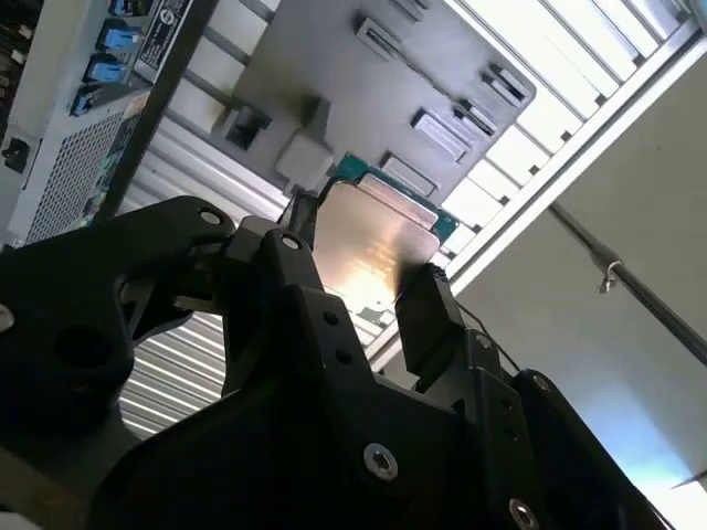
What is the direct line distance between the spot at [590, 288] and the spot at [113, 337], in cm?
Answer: I'd say 169.3 cm.
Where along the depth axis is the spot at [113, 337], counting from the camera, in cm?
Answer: Its depth is about 6.5 cm.
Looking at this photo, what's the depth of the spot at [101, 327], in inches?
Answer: The depth is 2.6 in.
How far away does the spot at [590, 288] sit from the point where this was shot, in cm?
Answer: I'd estimate 151.8 cm.
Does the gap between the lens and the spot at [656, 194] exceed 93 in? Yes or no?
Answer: no
